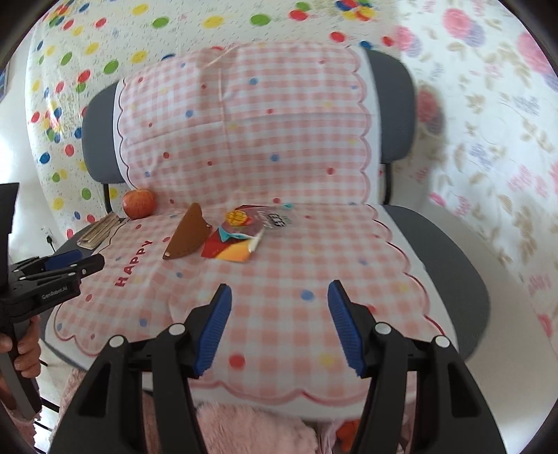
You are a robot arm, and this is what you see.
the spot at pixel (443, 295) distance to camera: 20.5 cm
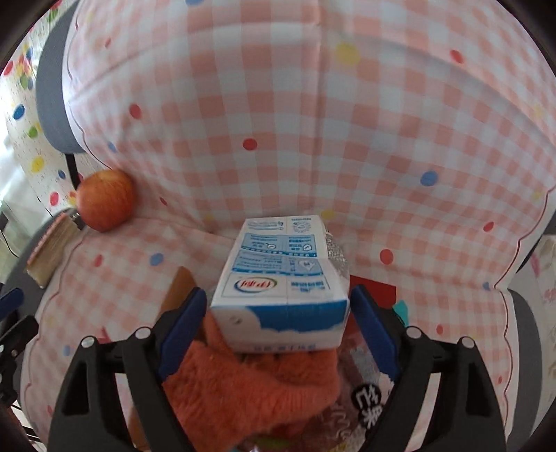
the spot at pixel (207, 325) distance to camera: 10.4 cm
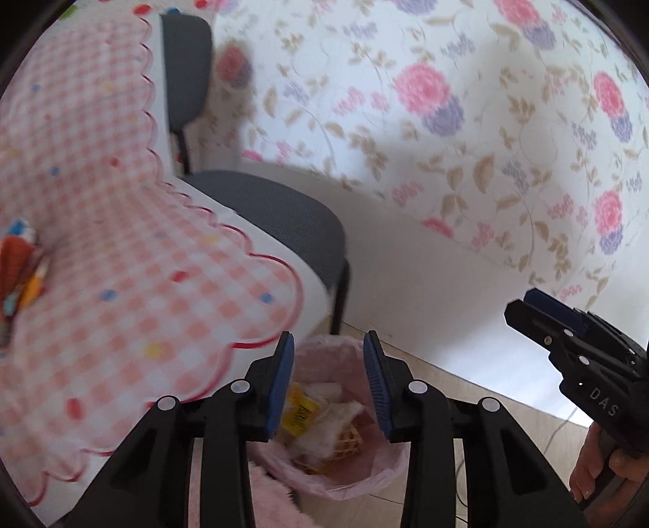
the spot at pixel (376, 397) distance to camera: 8.3 cm
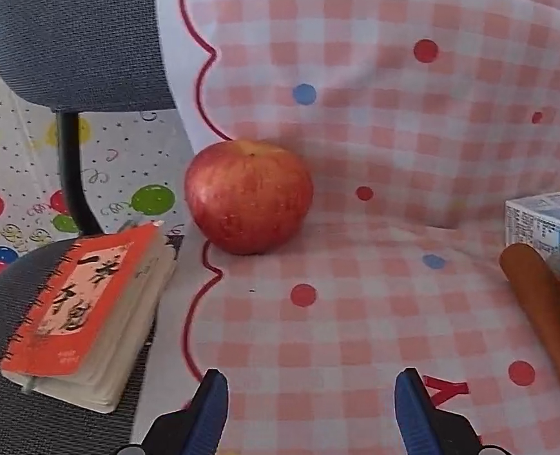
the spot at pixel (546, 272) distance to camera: 19.1 cm
